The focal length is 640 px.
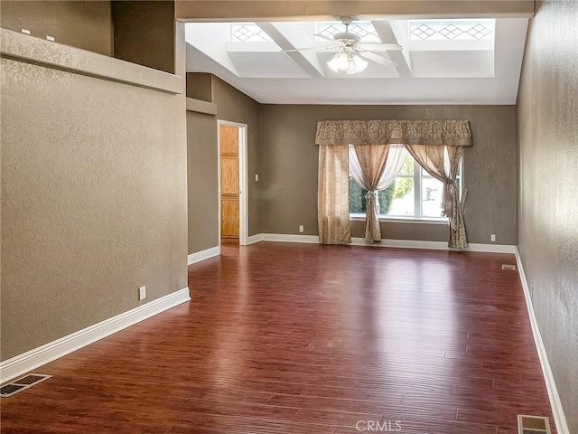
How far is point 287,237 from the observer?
1181cm

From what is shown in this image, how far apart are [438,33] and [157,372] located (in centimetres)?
613

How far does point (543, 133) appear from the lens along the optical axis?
4.52m

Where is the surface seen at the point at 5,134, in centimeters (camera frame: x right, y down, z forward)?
(-187, -55, 425)

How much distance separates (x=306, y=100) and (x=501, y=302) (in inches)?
224

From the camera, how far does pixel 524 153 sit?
7.50 m

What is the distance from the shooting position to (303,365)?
457 centimetres

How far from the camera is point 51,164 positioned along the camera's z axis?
4703mm

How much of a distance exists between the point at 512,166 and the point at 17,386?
8.37 m

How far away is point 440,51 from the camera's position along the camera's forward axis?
862 cm

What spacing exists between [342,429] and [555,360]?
128 cm

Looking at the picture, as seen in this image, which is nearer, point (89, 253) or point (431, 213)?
point (89, 253)

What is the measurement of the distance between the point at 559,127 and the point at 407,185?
7630 mm

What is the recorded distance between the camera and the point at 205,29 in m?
8.31

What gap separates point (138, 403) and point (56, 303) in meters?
1.34

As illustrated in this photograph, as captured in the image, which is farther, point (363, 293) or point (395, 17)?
point (363, 293)

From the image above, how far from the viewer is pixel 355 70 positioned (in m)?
6.81

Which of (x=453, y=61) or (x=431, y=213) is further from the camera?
(x=431, y=213)

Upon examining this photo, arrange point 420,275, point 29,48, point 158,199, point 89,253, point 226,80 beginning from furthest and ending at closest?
point 226,80 > point 420,275 > point 158,199 > point 89,253 > point 29,48

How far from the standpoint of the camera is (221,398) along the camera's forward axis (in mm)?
3932

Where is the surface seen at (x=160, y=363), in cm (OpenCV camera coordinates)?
(-93, 105, 464)

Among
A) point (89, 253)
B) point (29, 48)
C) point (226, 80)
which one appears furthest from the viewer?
point (226, 80)

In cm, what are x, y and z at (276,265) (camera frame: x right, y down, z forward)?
(-17, 68, 910)
